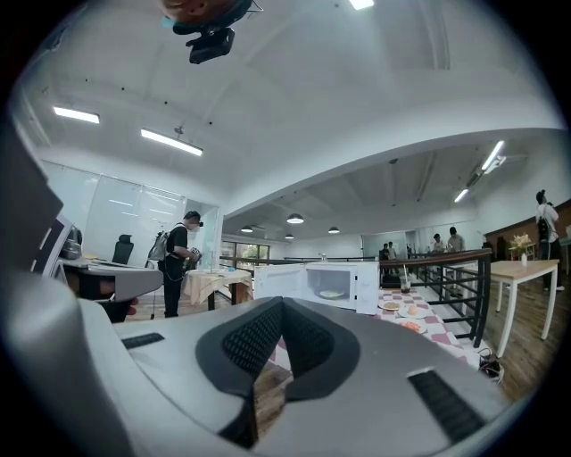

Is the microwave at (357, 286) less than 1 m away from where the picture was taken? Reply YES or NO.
YES

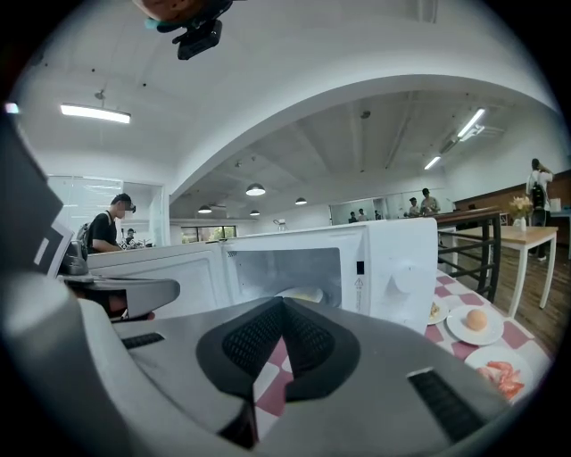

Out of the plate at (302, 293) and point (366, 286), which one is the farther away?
the plate at (302, 293)

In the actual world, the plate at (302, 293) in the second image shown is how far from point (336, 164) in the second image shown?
roughly 3.78 m

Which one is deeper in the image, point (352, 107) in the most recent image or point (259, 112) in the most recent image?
point (352, 107) in the most recent image

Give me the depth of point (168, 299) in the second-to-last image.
roughly 1.25 m

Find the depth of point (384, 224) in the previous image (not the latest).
roughly 3.78 m

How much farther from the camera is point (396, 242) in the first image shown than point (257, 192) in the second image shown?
0.68 m

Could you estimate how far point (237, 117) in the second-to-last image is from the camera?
roughly 2.01 m

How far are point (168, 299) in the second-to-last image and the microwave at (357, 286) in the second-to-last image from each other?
roughly 2.03 m

